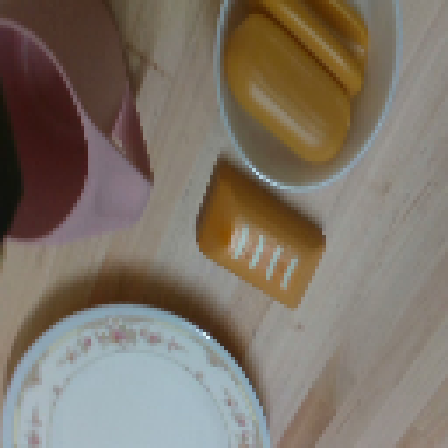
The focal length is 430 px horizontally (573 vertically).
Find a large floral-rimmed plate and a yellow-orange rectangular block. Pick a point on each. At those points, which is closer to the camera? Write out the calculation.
Large floral-rimmed plate: at (110, 376), depth ~ 37.9 cm
Yellow-orange rectangular block: at (243, 229), depth ~ 31.3 cm
Compare the depths: 31.3 < 37.9
Closer to the camera: yellow-orange rectangular block
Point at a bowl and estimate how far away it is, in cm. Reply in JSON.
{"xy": [267, 155], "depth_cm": 29.1}
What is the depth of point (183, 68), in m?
0.302
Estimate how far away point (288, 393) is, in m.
0.396
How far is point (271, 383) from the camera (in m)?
0.392
